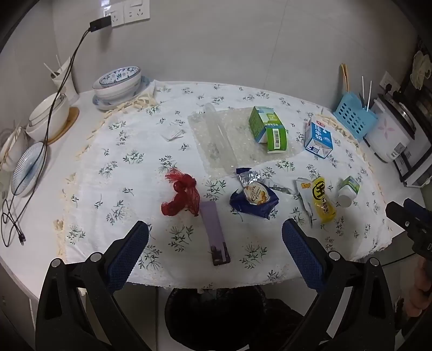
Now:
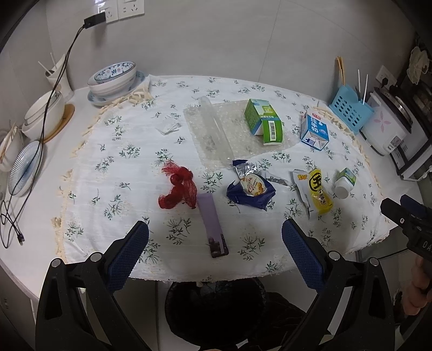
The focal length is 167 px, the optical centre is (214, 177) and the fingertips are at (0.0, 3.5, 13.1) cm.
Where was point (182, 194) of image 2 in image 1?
[185, 201]
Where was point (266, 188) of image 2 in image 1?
[270, 196]
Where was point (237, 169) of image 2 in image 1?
[240, 177]
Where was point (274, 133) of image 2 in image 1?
[278, 141]
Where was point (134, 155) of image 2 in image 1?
[138, 161]
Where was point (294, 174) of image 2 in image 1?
[298, 182]
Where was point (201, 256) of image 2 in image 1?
[202, 264]
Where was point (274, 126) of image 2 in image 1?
[278, 134]
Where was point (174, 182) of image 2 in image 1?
[177, 189]
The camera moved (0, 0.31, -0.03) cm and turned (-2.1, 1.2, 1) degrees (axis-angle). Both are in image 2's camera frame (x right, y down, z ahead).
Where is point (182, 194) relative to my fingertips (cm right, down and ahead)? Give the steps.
Same point in image 1: (185, 201)
Lens distortion: small
With the camera's turn undone = (185, 201) rotated by (2.1, -1.2, -1) degrees = (182, 195)
Shift in y = 195 − 194 = 1 px, too small to triangulate
Depth ≈ 25.5 cm
Right of the camera = (x − centre x) × depth / focal length = (182 − 214) × 25.5 / 167 = -4.9 cm
Down from the camera = (y − centre y) × depth / focal length = (194 − 177) × 25.5 / 167 = 2.6 cm
Offset = (right, down, depth) − fingertips = (-4.9, 2.6, 25.5) − (0.0, 3.5, 13.1) = (-4.9, -0.9, 12.4) cm
Between the fingers? no
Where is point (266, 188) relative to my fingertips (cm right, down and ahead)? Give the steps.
Same point in image 1: (270, 196)
Lens distortion: small
With the camera's turn undone = (270, 196) rotated by (2.1, -1.2, -1) degrees = (266, 189)
Shift in y = 189 − 188 = 1 px, too small to triangulate
Depth ≈ 27.2 cm
Right of the camera ≈ 8.8 cm
Down from the camera ≈ 1.8 cm
Offset = (right, down, depth) − fingertips = (8.8, 1.8, 27.2) − (0.0, 3.5, 13.1) = (8.8, -1.7, 14.1) cm
Between the fingers? no
